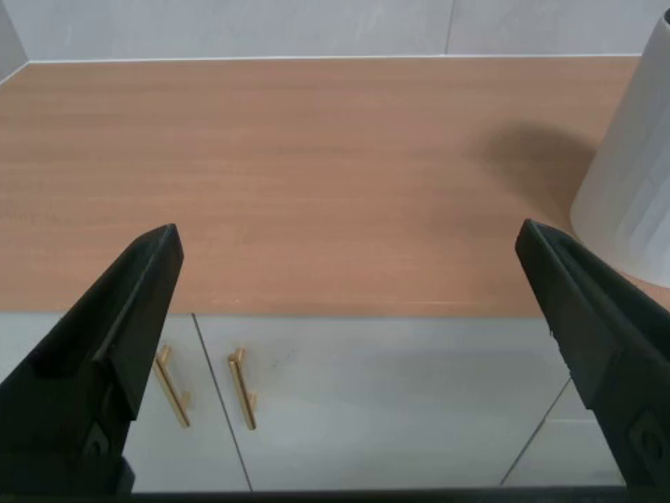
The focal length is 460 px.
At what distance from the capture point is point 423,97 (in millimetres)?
749

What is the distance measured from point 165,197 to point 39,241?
0.457ft

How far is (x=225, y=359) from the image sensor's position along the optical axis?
48.6 cm

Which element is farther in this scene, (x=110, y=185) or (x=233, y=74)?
(x=233, y=74)

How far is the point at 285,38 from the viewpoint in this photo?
85.2 centimetres

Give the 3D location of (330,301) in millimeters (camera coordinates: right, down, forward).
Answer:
(-5, 45, 412)

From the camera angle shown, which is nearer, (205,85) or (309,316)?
(309,316)

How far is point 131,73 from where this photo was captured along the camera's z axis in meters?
0.824

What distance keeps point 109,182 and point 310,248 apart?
0.923 feet

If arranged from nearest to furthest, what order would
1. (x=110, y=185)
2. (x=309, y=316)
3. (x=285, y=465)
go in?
1. (x=309, y=316)
2. (x=110, y=185)
3. (x=285, y=465)

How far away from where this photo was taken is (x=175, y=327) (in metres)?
0.438

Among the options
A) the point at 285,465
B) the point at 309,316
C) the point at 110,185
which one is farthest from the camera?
the point at 285,465

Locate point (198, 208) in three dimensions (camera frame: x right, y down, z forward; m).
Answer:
(-0.155, -0.048, 0.513)

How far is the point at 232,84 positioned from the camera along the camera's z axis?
0.782 m

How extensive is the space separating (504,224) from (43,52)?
2.951 ft

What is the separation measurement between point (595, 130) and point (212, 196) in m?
0.544

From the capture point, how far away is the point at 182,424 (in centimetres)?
56.6

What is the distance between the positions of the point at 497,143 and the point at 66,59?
0.816m

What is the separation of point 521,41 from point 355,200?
0.580 meters

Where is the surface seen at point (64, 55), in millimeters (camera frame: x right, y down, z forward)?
(-524, -381, 859)

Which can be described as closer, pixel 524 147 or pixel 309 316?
pixel 309 316

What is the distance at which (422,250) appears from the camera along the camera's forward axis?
0.465 meters

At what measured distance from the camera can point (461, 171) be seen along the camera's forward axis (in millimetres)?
578
